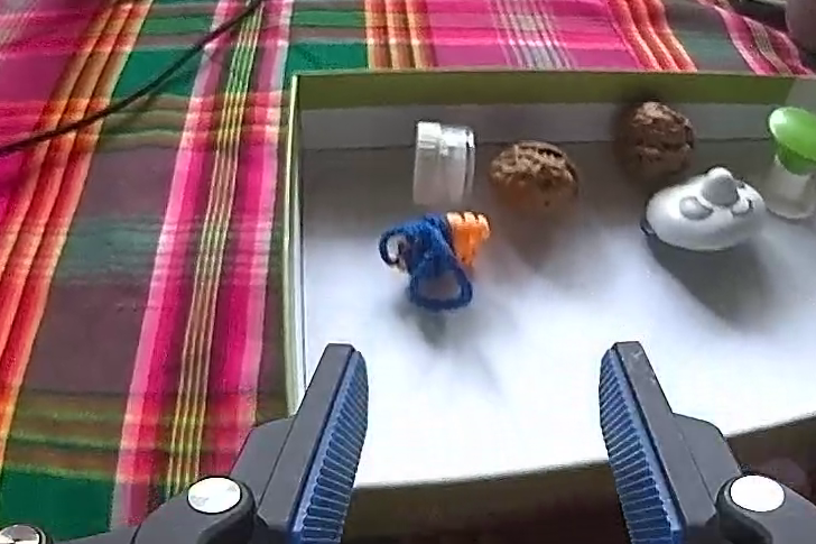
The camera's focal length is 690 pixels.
If only the right half of the picture were kept, would the brown wrinkled walnut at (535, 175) be cropped out?
No
If the arm reached for the image centre instead of the brown wrinkled walnut, which way would it be off from the brown wrinkled walnut, right or left?
Left
